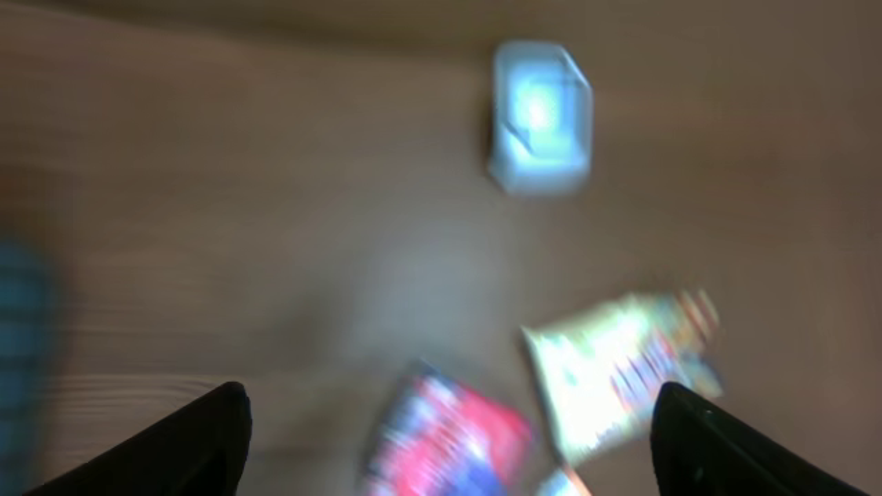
The camera is separated from the packet seen at [629, 345] by 18.5 inches.
Lining my fingers up with the packet seen at [629, 345] takes a sideways move of 7.7 inches right.
